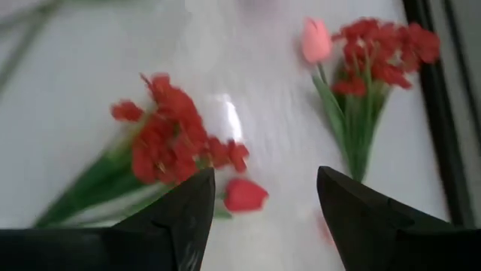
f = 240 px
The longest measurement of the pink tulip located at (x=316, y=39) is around 5 centimeters.
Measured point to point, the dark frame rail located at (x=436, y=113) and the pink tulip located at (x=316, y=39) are 20 centimeters apart.
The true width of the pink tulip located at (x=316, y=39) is 3 centimeters.
